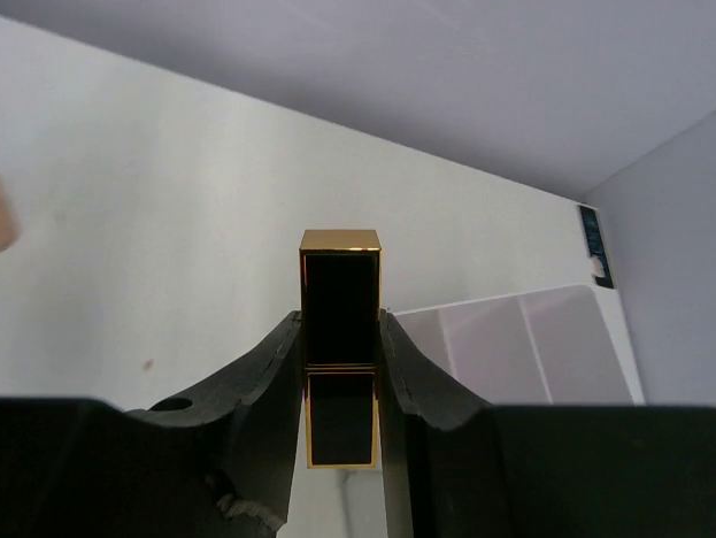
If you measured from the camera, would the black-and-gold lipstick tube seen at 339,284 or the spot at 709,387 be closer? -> the black-and-gold lipstick tube seen at 339,284
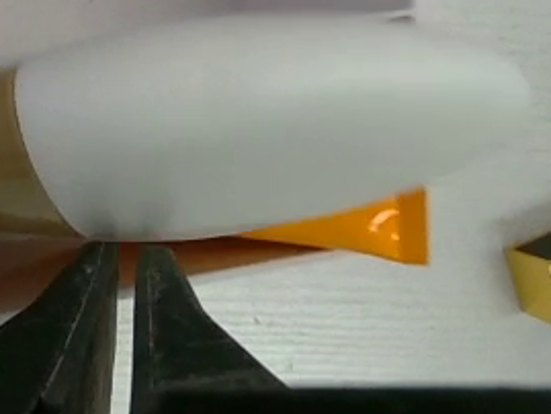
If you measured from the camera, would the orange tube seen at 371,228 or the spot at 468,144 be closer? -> the spot at 468,144
